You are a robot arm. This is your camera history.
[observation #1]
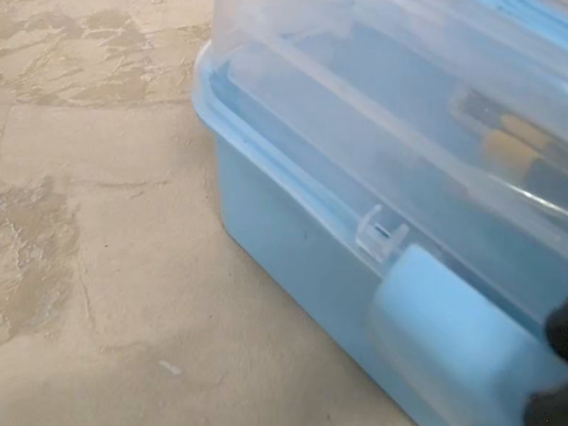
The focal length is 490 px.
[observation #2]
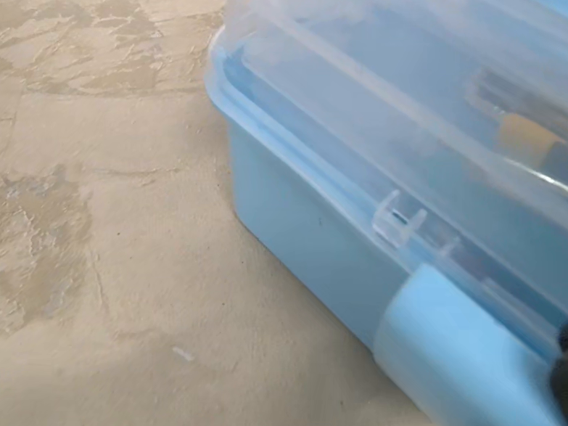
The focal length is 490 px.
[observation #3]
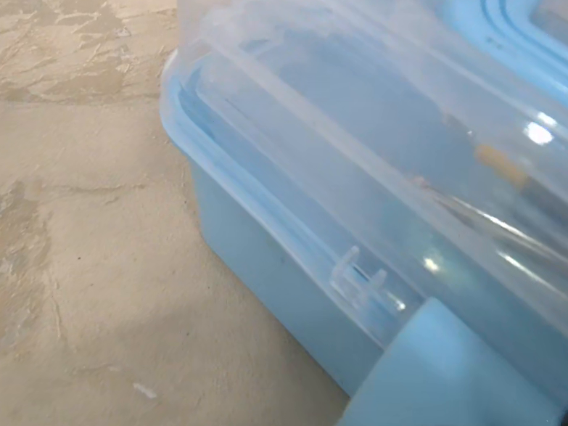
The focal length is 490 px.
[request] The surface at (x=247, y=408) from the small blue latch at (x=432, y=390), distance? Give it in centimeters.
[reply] ~9.4 cm
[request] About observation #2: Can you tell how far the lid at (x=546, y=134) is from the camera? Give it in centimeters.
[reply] ~10.3 cm
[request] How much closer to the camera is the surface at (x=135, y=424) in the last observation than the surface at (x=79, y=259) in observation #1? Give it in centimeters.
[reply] 3.8 cm
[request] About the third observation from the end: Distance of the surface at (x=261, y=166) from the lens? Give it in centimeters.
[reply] ~15.2 cm
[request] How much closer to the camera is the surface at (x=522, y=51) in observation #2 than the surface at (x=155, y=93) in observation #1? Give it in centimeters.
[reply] 18.2 cm
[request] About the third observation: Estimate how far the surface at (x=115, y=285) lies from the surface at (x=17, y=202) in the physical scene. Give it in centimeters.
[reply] ~6.4 cm
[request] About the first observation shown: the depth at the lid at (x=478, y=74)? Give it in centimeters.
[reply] ~10.4 cm
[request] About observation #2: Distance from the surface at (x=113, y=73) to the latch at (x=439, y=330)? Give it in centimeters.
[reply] ~25.2 cm
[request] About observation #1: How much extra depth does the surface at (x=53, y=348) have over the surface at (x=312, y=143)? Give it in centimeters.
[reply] ~4.4 cm
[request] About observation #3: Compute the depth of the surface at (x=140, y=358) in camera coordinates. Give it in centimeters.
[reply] ~18.5 cm
